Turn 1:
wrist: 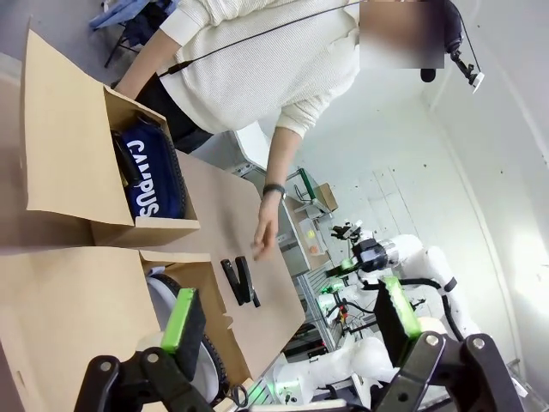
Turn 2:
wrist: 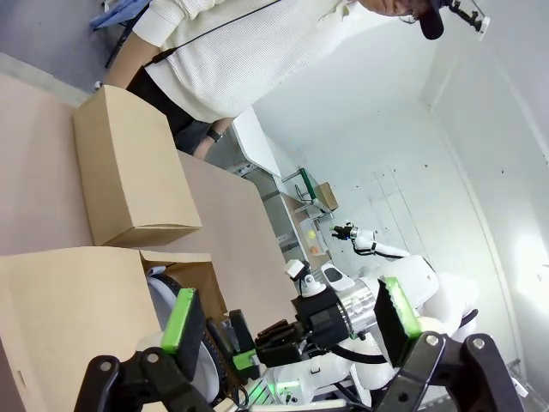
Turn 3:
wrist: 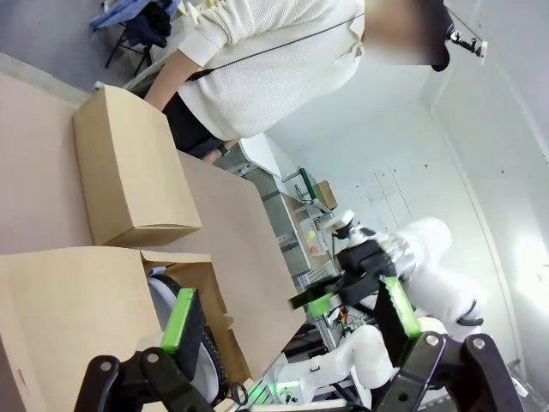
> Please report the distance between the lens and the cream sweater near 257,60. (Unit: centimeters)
72.0 cm
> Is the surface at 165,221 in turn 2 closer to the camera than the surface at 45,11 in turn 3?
yep
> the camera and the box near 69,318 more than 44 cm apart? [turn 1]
nope
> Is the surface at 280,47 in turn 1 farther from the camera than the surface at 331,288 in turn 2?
yep
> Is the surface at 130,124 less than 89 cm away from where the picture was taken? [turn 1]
yep
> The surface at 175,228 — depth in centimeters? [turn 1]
47.1 cm
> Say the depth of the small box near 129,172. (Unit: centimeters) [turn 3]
41.1 cm
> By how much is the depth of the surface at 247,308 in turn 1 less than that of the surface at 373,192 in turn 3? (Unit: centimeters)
279.5 cm
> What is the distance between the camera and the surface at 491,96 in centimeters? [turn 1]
225.1 cm
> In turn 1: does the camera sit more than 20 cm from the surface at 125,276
yep
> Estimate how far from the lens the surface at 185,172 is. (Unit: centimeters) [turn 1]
74.5 cm
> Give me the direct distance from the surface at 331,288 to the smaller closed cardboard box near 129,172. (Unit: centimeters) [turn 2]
34.4 cm
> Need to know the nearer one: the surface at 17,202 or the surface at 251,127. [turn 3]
the surface at 17,202
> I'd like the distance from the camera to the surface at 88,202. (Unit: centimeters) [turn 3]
41.4 cm
